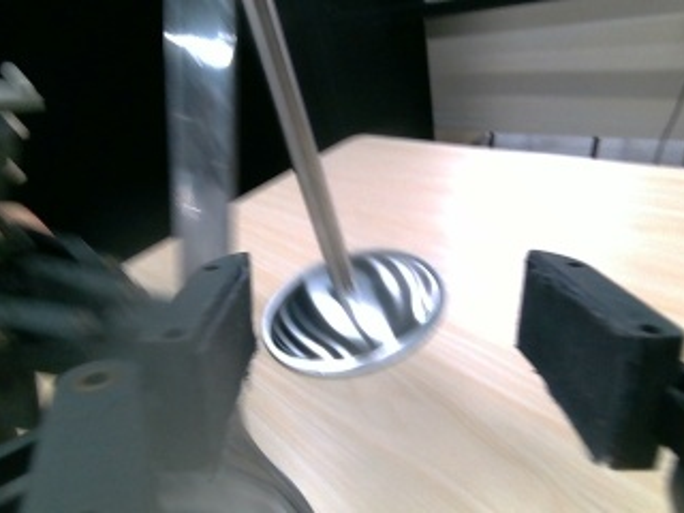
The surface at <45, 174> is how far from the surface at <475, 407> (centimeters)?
About 75.9 cm, straight-line.

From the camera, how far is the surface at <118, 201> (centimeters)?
About 82.4 cm from the camera.

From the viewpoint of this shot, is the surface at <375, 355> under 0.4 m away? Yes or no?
yes

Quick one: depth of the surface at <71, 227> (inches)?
30.7 in or so.

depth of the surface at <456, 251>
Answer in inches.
About 15.5 in.

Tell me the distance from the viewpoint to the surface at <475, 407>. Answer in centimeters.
Maybe 26.1 cm.

